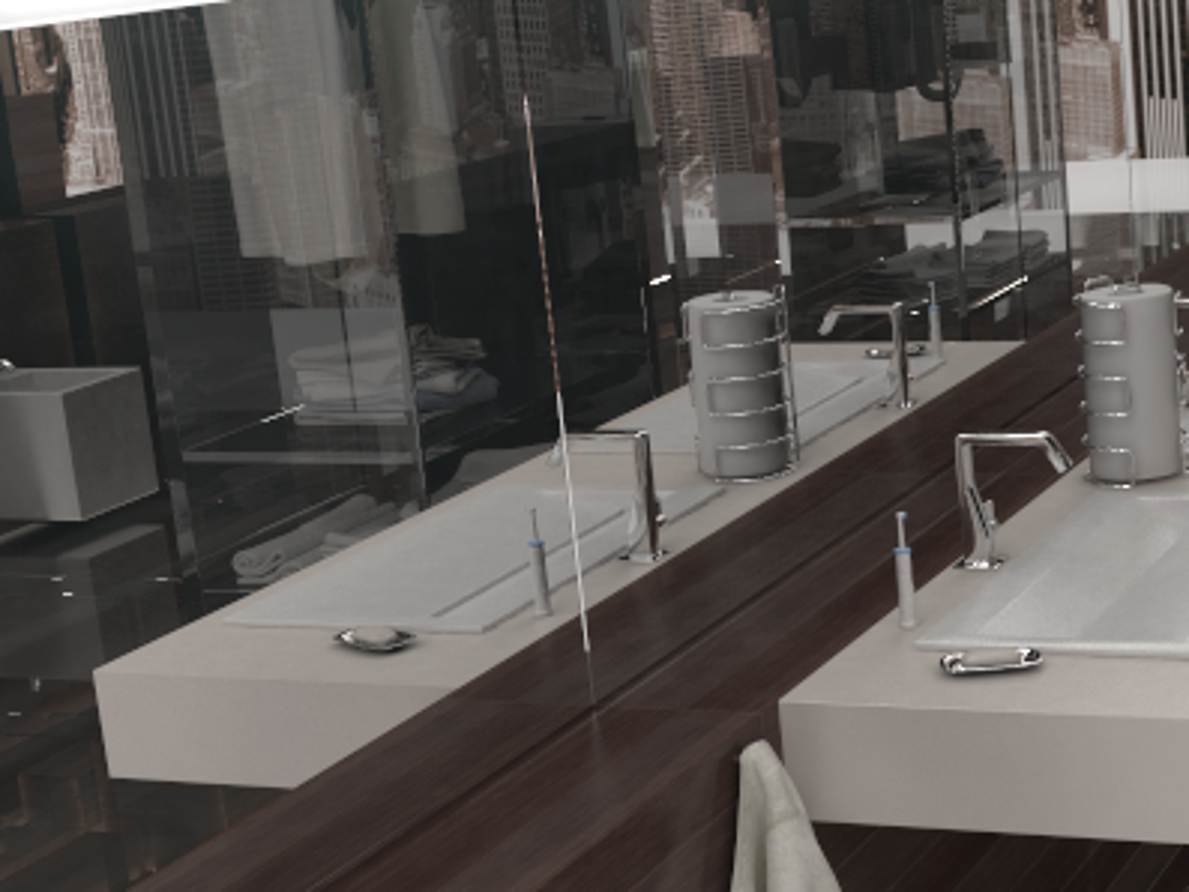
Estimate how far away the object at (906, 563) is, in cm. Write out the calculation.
Edge pixels: (898, 511), (910, 632)
Physical size ~ 13.4 cm
Apparent size = sqrt((910 - 898)**2 + (632 - 511)**2) = 122 px
Focal length ~ 2660 px
Distance = focal length * physical size / apparent size = 2660 * 13.4 / 122 = 292.2 cm
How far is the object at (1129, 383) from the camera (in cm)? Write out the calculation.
Edge pixels: (1128, 282), (1135, 482)
Physical size ~ 26.7 cm
Apparent size = sqrt((1135 - 1128)**2 + (482 - 282)**2) = 200 px
Distance = focal length * physical size / apparent size = 2660 * 26.7 / 200 = 355.1 cm
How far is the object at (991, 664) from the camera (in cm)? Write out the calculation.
Edge pixels: (938, 665), (1042, 659)
Physical size ~ 11.0 cm
Apparent size = sqrt((1042 - 938)**2 + (665 - 659)**2) = 104 px
Distance = focal length * physical size / apparent size = 2660 * 11.0 / 104 = 281.3 cm
